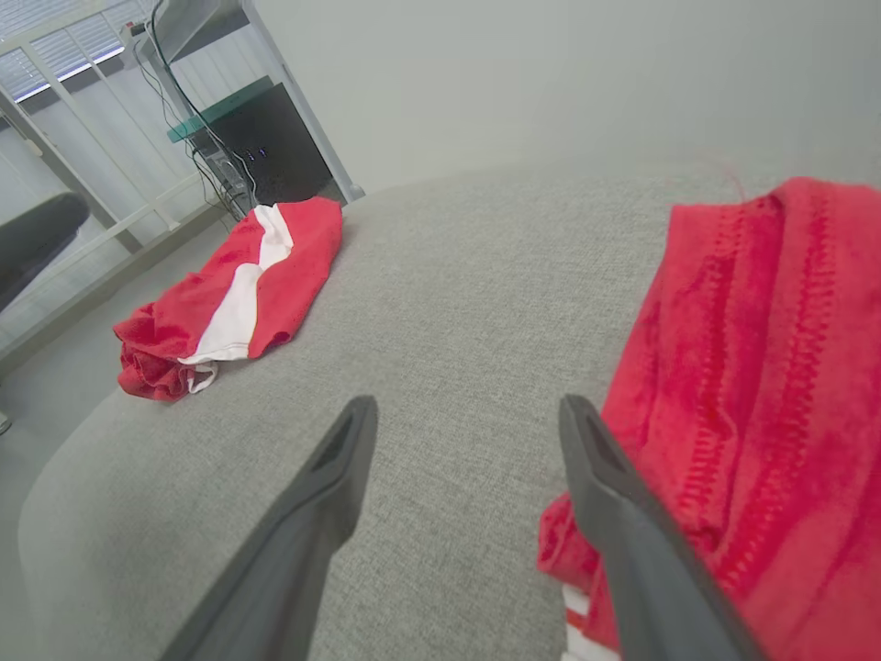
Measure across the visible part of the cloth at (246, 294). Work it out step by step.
Real size ≈ 21.2 cm
Edge pixels: (130, 393), (341, 215)
Apparent size = √((341 − 130)² + (393 − 215)²) = 276 px
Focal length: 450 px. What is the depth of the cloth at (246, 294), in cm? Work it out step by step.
Depth = focal length × real size ÷ apparent size = 450 × 21.2 ÷ 276 = 34.6 cm
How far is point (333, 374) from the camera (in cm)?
24.1
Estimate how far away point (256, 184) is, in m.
2.009
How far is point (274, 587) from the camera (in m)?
0.063
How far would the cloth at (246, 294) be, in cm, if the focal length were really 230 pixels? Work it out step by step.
Depth = focal length × real size ÷ apparent size = 230 × 21.2 ÷ 276 = 17.7 cm
